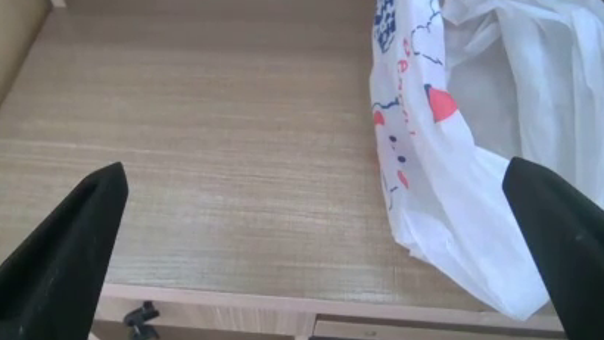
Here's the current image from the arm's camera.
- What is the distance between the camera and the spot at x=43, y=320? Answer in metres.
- Looks like 0.082 metres.
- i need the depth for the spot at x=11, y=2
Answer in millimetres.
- 481 millimetres.
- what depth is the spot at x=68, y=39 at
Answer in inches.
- Around 20.2 inches.
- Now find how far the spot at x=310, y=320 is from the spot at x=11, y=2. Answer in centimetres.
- They're about 42.8 centimetres apart.
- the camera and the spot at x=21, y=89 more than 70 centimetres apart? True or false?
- false
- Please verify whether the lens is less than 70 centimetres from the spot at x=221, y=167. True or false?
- true
